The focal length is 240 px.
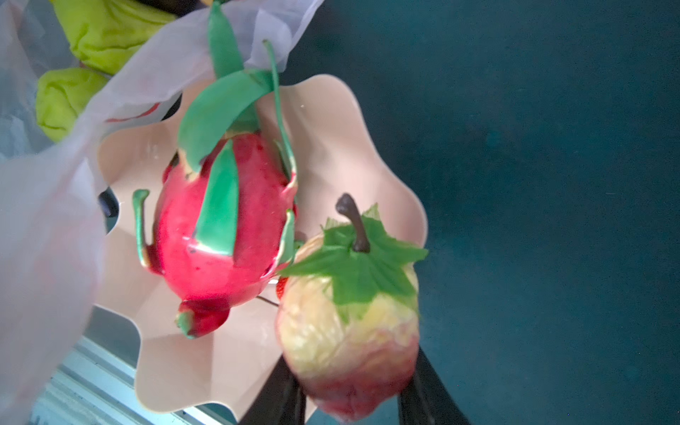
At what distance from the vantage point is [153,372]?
0.18 meters

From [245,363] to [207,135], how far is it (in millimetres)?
178

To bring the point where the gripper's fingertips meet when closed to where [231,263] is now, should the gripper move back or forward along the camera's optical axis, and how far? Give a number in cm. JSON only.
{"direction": "forward", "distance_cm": 4.8}

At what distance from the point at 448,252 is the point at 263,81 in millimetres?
191

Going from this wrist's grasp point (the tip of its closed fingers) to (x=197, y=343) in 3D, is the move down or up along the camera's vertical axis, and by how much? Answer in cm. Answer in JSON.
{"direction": "down", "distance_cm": 6.0}

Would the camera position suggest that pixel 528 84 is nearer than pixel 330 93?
No

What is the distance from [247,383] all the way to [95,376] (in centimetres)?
20.9

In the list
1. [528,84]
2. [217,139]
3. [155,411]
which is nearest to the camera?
[217,139]

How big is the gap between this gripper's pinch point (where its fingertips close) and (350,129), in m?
0.12

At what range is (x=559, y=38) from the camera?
0.20 meters

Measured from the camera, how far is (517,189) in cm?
20.4

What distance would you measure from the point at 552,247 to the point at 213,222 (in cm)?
25.7

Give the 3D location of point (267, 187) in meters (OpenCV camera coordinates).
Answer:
(-0.050, -0.011, 0.149)

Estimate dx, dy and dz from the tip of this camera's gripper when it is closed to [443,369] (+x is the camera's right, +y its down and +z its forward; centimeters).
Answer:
(8.6, 8.6, 11.8)

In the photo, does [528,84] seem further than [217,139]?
Yes

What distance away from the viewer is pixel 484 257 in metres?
0.21

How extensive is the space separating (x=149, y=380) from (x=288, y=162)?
0.616ft

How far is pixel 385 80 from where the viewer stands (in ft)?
0.71

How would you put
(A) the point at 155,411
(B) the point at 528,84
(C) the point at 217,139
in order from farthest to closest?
(B) the point at 528,84 > (A) the point at 155,411 > (C) the point at 217,139

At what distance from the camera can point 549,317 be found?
201 mm

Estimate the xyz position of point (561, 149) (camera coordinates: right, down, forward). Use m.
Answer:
(0.178, -0.045, 0.199)

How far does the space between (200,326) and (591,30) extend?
0.36 meters

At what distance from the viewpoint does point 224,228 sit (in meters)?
0.14

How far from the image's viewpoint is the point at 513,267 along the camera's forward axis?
0.20 meters

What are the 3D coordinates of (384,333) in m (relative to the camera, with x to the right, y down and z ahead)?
(0.010, 0.032, 0.065)

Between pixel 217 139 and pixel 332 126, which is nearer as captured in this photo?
pixel 217 139

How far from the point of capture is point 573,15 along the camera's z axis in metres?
0.20
